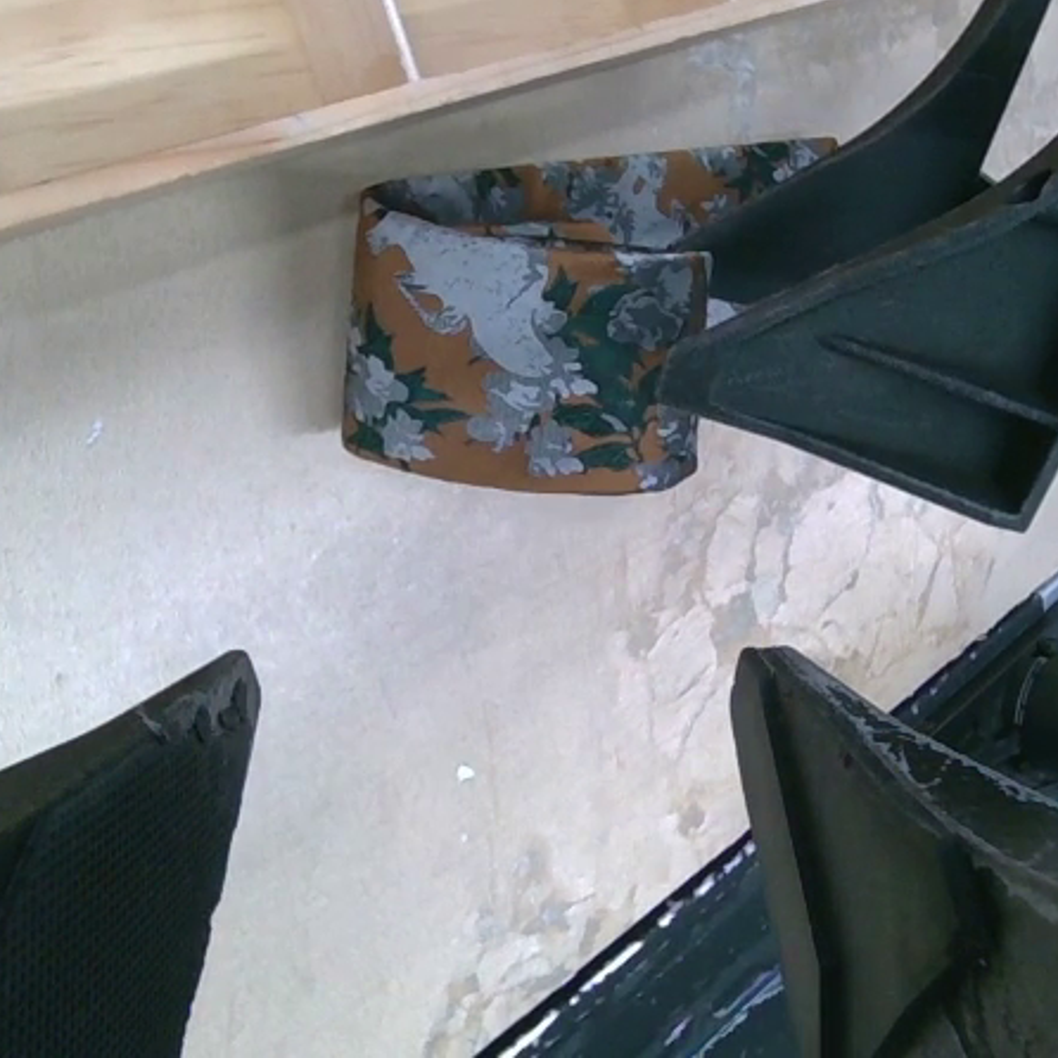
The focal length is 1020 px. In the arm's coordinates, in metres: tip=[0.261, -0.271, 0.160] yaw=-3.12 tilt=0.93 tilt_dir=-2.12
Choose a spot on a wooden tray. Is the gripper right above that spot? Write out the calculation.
Wooden tray: pixel (46, 62)
Going straight down, the gripper lands at: (207, 552)
Error right in the image: about -0.036 m
Error up in the image: about 0.115 m
Image right, in the arm's axes = (cos(yaw), sin(yaw)) = (cos(-3.12), sin(-3.12)) = (-1.000, -0.022)
Image up, in the arm's axes = (-sin(yaw), cos(yaw)) = (0.022, -1.000)
Move = error right * image right + error up * image up = -0.036 * (-1.000, -0.022) + 0.115 * (0.022, -1.000) = (0.039, -0.114) m
Target = tip + move = (0.261, -0.271) + (0.039, -0.114) = (0.300, -0.385) m
Length of the move = sqrt(0.039^2 + (-0.114)^2) = 0.120 m
Lined up (within 0.02 m)? 0.120 >= 0.02, so no
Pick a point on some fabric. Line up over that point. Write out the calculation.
Fabric: pixel (527, 297)
Going straight down, the gripper lands at: (207, 552)
Error right in the image: about 0.053 m
Error up in the image: about 0.063 m
Image right, in the arm's axes = (cos(yaw), sin(yaw)) = (cos(-3.12), sin(-3.12)) = (-1.000, -0.022)
Image up, in the arm's axes = (-sin(yaw), cos(yaw)) = (0.022, -1.000)
Move = error right * image right + error up * image up = 0.053 * (-1.000, -0.022) + 0.063 * (0.022, -1.000) = (-0.052, -0.064) m
Target = tip + move = (0.261, -0.271) + (-0.052, -0.064) = (0.209, -0.335) m
Length of the move = sqrt((-0.052)^2 + (-0.064)^2) = 0.082 m
Already lined up (within 0.02 m)? 0.082 >= 0.02, so no
